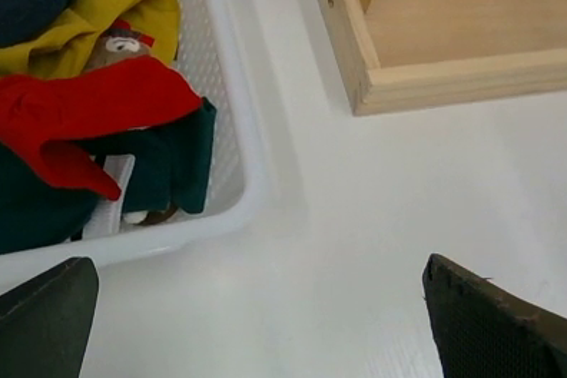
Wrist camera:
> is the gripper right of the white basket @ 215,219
Yes.
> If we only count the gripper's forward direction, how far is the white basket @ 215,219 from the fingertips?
0.126 m.
